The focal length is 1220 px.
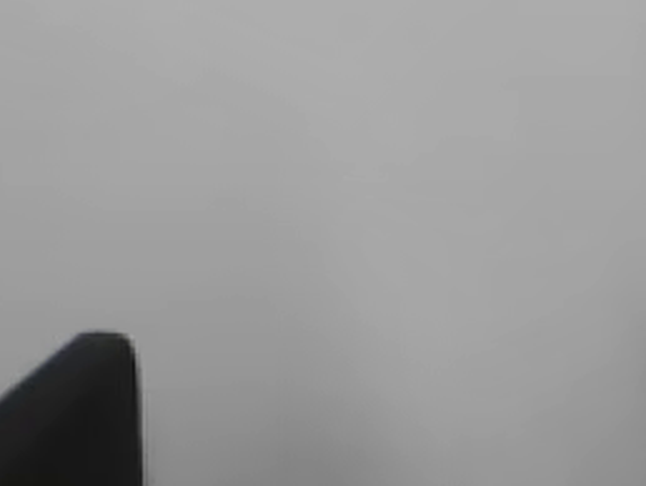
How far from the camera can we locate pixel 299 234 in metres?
0.178

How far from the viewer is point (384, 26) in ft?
0.690

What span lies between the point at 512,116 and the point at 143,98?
0.059m

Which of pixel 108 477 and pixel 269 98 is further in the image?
pixel 269 98

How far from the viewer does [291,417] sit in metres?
0.158

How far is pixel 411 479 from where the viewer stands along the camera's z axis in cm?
15.2

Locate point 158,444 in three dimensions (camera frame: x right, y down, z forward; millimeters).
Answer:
(-20, 24, 160)

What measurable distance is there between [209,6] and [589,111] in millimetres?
69

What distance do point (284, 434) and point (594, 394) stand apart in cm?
4.0

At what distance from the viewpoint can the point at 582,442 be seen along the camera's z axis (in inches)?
6.09

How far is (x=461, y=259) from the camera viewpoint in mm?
175

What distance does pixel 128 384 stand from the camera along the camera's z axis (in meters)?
0.120

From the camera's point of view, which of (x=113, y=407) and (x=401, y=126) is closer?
(x=113, y=407)

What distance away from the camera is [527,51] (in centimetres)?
20.5

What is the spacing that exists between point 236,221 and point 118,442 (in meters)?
0.065

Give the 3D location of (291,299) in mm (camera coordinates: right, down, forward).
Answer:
(-4, 7, 170)

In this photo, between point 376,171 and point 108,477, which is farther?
point 376,171

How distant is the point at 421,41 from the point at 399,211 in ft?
0.131

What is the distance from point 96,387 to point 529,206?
0.087 meters

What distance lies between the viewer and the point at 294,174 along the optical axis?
186 mm

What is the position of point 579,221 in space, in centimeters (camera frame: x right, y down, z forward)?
(3.8, -0.3, 17.9)
